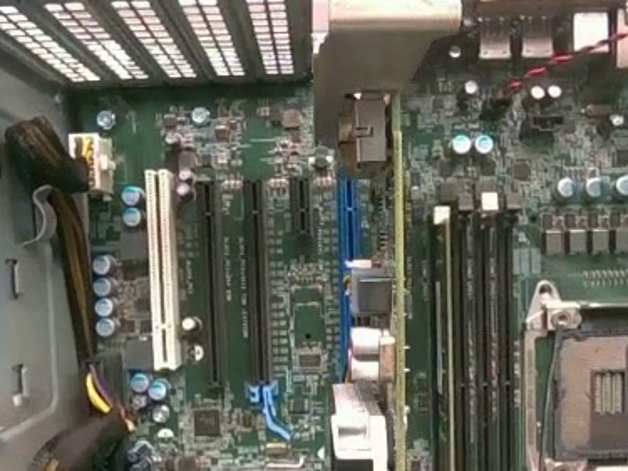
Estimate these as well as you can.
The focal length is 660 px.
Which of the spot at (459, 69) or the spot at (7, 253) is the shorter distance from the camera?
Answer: The spot at (7, 253)
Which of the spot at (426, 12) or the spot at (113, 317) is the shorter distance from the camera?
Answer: The spot at (426, 12)
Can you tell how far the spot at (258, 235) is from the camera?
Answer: Approximately 288 mm
